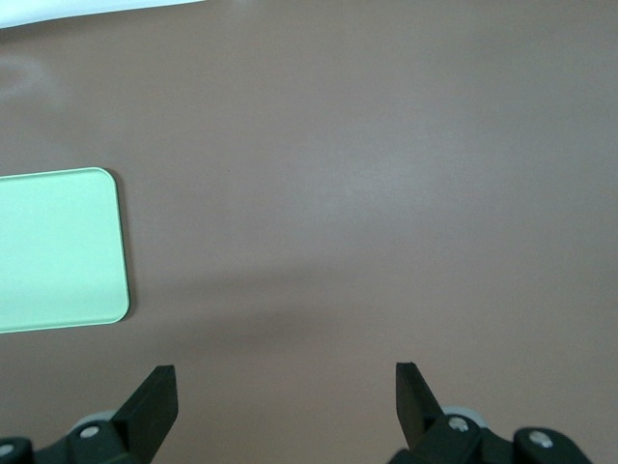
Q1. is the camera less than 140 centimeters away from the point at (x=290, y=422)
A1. yes

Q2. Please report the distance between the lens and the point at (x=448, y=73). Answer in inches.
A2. about 24.1 inches

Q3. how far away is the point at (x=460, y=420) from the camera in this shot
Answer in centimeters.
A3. about 10.3 centimeters

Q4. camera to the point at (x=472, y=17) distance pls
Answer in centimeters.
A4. about 60.9 centimeters

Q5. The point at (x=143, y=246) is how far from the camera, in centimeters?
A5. about 63.6 centimeters

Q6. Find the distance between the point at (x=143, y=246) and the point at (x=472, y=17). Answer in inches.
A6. about 26.3 inches

